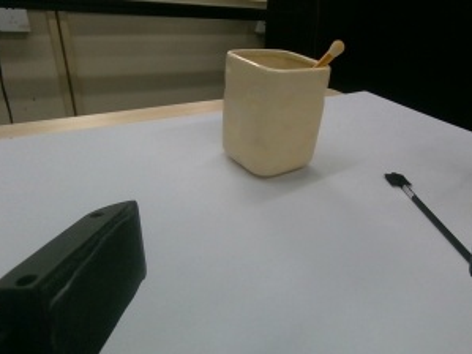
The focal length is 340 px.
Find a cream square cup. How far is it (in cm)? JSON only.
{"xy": [273, 82], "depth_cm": 29.4}
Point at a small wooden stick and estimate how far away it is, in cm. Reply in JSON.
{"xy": [337, 48], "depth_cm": 32.0}
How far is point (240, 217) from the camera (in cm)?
29.3
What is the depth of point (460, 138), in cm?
53.5
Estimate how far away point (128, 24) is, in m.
1.376
